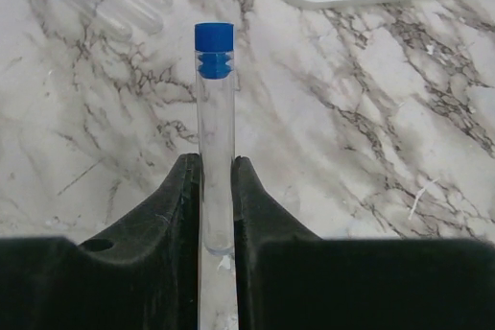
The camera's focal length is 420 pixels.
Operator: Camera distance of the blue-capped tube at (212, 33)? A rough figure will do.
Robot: 129 mm.
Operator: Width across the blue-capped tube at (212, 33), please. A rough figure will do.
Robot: It's about 13 mm across.
